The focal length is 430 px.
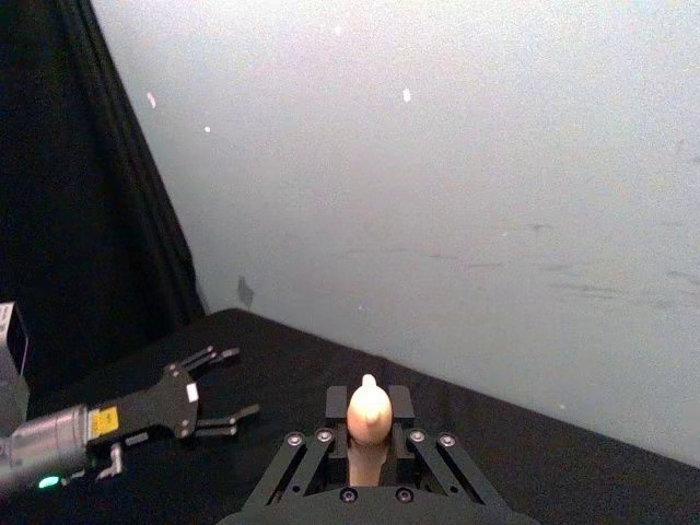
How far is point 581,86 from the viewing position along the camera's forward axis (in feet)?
1.11

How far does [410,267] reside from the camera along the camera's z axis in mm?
541

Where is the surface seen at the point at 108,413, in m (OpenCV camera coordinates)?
(-0.219, 0.139, 0.392)

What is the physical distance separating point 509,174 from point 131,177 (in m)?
0.80

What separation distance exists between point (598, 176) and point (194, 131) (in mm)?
669

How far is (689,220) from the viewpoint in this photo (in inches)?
12.68

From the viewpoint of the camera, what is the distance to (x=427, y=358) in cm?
58.4

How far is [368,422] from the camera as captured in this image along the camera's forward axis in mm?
139

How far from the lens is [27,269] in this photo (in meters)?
0.83

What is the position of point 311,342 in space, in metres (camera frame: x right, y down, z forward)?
(-0.061, 0.134, 0.722)

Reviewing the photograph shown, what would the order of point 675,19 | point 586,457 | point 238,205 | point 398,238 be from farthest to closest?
point 238,205
point 398,238
point 586,457
point 675,19

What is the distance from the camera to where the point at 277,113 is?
603 mm

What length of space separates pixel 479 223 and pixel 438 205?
0.05 meters

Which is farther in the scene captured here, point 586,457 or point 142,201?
point 142,201

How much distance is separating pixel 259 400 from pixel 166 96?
581 mm

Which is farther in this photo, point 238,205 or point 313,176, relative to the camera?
point 238,205

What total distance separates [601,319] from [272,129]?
0.48m

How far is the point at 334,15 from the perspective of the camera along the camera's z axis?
1.554 feet

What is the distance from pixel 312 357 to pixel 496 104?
0.46 metres

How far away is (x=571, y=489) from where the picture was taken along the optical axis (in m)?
0.38

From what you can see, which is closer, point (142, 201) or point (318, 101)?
point (318, 101)

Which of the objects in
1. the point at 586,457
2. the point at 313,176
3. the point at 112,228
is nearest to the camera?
the point at 586,457

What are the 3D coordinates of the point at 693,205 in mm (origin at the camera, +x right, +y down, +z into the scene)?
(257, -43, 317)
